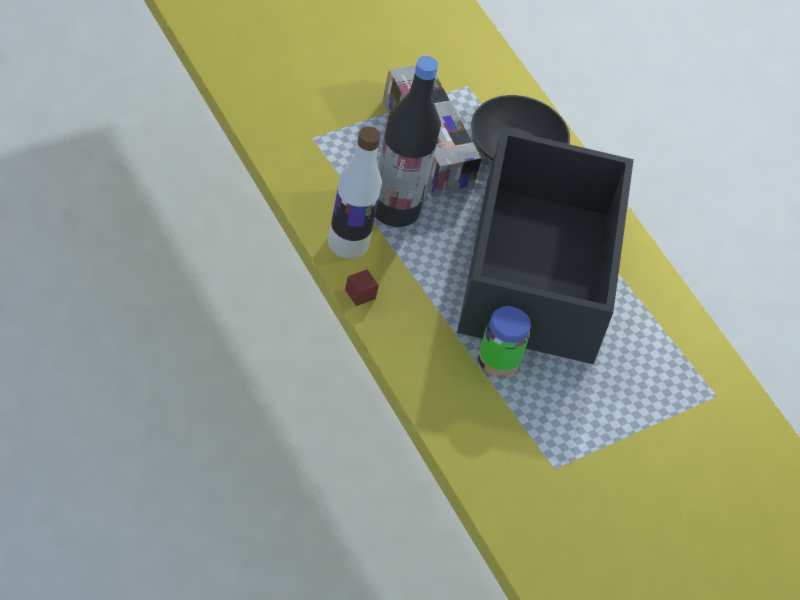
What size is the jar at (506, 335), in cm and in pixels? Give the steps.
Actual span ≈ 10.3 cm
Edge pixels: (494, 375), (515, 307)
Span in the image = √((515 − 494)² + (375 − 307)²) = 71 px
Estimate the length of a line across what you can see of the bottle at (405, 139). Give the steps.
Actual span ≈ 7.5 cm
Edge pixels: (384, 135), (435, 146)
Span in the image = √((435 − 384)² + (146 − 135)²) = 52 px
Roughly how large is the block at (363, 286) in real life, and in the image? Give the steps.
Actual span ≈ 4.4 cm
Edge pixels: (347, 293), (376, 282)
Span in the image = √((376 − 347)² + (293 − 282)²) = 31 px
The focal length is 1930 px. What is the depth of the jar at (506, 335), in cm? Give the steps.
Distance from the camera = focal length × actual span / span in the image = 1930 × 10.3 / 71 = 280.0 cm
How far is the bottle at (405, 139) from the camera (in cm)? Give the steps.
Distance from the camera = focal length × actual span / span in the image = 1930 × 7.5 / 52 = 278.4 cm
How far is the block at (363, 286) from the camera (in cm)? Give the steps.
Distance from the camera = focal length × actual span / span in the image = 1930 × 4.4 / 31 = 273.9 cm
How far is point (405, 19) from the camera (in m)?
3.14
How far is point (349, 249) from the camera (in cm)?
279.1
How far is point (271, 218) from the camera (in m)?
3.64
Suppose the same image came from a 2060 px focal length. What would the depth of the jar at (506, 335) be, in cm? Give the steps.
Distance from the camera = focal length × actual span / span in the image = 2060 × 10.3 / 71 = 298.8 cm
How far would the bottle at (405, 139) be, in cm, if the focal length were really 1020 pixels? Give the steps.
Distance from the camera = focal length × actual span / span in the image = 1020 × 7.5 / 52 = 147.1 cm
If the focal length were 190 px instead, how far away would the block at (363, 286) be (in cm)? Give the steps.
Distance from the camera = focal length × actual span / span in the image = 190 × 4.4 / 31 = 27.0 cm
